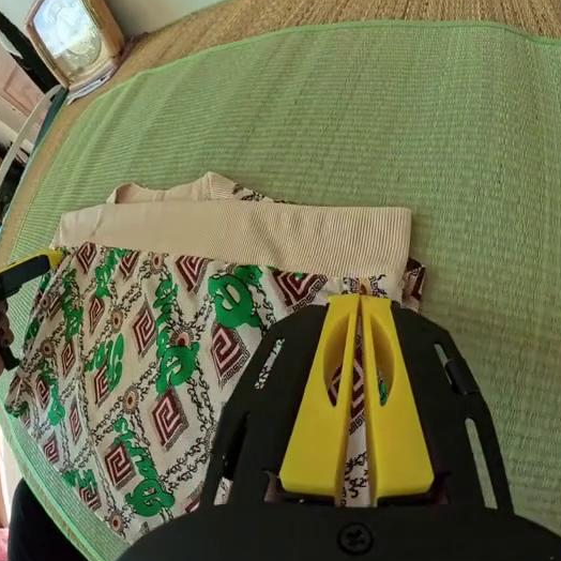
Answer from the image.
From the camera, the spot at (400, 118) is more distant than the spot at (537, 309) by 92 millimetres.
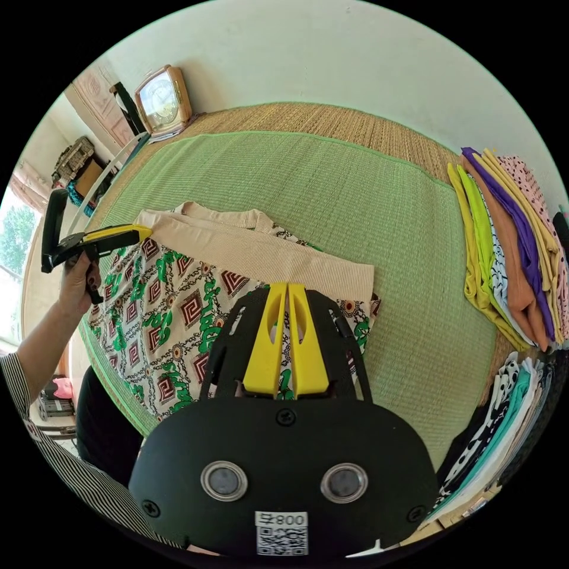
From the camera, the spot at (263, 180) is more distant than the spot at (208, 429) by 239 millimetres.
